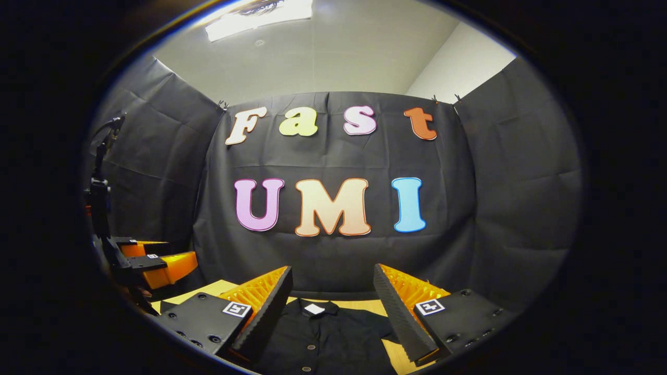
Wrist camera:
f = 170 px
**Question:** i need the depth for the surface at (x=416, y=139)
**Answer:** Around 82.9 cm.

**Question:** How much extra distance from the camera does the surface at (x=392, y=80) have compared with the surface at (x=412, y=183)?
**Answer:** Around 88.2 cm.

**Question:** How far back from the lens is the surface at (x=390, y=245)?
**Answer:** Around 74.2 cm.

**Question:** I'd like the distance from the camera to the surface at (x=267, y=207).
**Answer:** Around 79.6 cm.

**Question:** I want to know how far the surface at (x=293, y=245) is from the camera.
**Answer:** Around 77.6 cm.

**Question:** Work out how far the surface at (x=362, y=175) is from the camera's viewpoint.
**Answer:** Around 80.7 cm.

